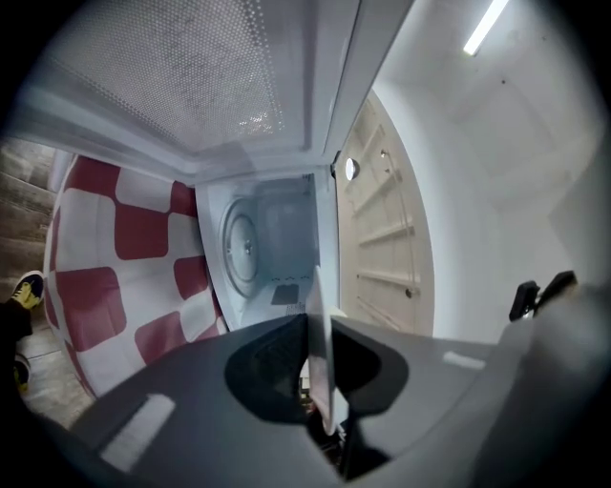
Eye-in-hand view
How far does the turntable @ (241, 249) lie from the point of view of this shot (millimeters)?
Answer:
Around 321 millimeters.
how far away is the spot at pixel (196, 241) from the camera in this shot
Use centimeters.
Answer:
Maybe 22.9 centimeters.
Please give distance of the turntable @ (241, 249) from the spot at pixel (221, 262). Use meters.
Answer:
Just about 0.084 meters.
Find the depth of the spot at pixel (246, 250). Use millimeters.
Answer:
About 355 millimeters from the camera.
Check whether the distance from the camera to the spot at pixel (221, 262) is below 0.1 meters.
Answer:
No
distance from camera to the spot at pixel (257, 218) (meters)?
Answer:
I'd estimate 0.452 meters.
